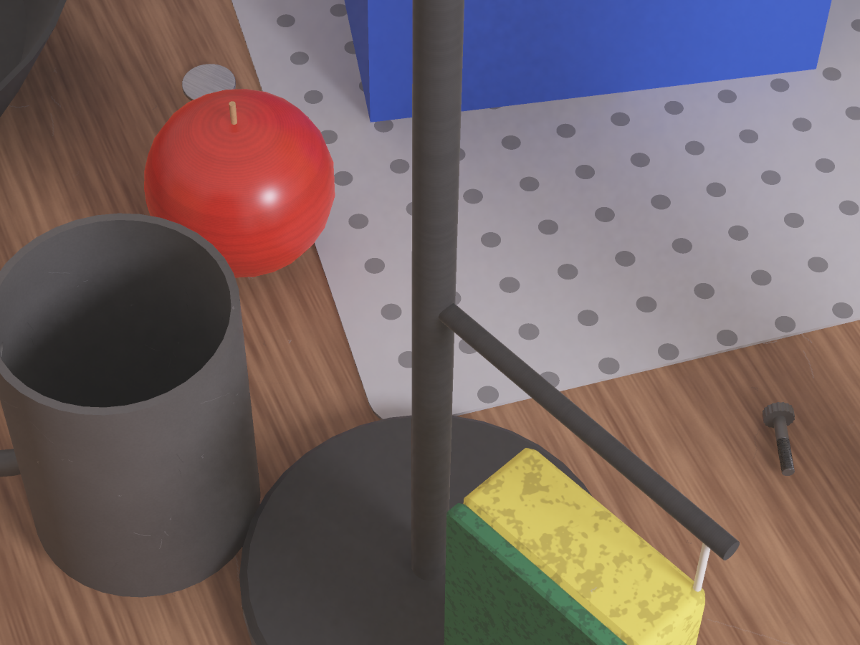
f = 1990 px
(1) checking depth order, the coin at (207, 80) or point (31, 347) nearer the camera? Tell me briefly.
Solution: Point (31, 347) is closest.
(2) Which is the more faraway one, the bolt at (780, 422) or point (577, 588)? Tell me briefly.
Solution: The bolt at (780, 422) is the farther one.
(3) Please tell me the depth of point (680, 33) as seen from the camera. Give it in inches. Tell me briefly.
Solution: Approximately 33.4in.
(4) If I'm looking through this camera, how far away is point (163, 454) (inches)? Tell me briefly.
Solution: Point (163, 454) sits about 25.6in away.
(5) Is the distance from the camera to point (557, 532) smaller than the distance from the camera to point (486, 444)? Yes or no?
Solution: Yes.
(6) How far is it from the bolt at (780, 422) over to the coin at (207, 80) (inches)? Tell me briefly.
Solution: Just about 11.7in.
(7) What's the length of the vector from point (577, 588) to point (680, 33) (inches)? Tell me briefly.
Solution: About 14.0in apart.
